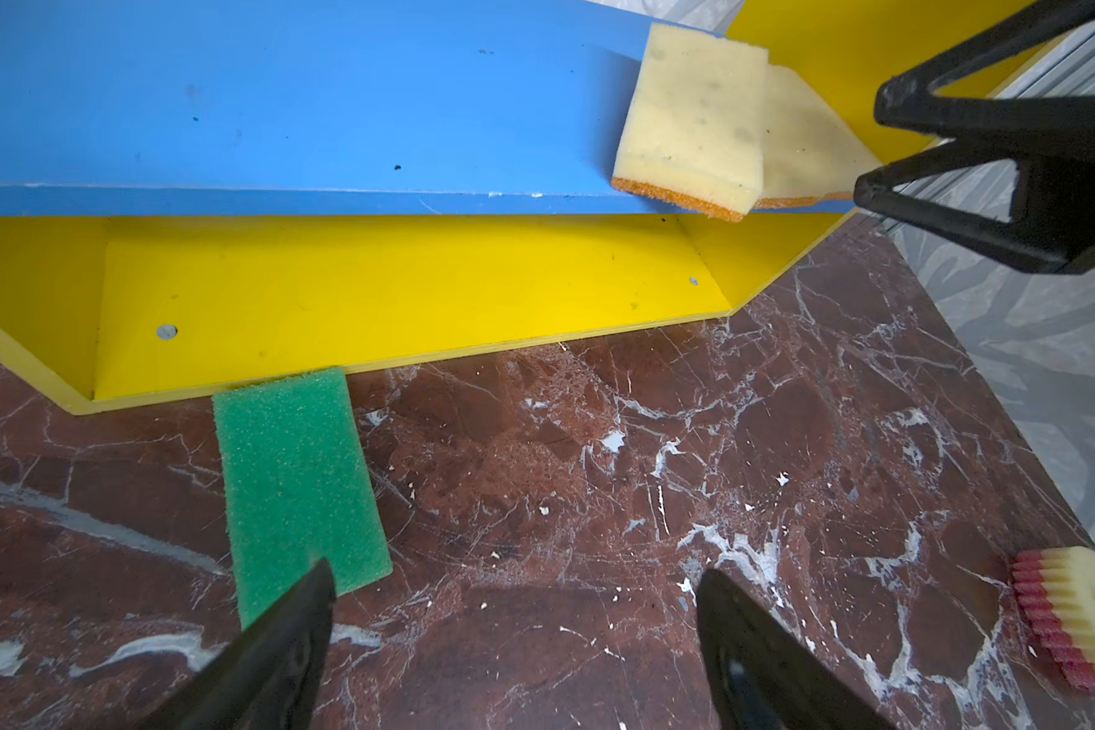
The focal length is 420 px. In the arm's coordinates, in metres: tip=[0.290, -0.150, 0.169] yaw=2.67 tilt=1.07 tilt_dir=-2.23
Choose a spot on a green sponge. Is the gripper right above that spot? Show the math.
Green sponge: at (301, 490)
Going straight down, the gripper lands at: (413, 626)
Gap right in the picture ≈ -0.068 m
Gap up in the picture ≈ 0.058 m
Picture right, in the arm's axes = (cos(yaw), sin(yaw)) = (cos(2.67), sin(2.67)) = (-0.891, 0.454)
Picture up, in the arm's axes = (-sin(yaw), cos(yaw)) = (-0.454, -0.891)
Move = gap right * picture right + gap up * picture up = -0.068 * (-0.891, 0.454) + 0.058 * (-0.454, -0.891) = (0.034, -0.083) m
Goal = tip + move = (0.290, -0.150) + (0.034, -0.083) = (0.324, -0.233) m
Length of the move = sqrt(0.034^2 + (-0.083)^2) = 0.090 m
Lined up (within 0.02 m)? 0.090 >= 0.02, so no
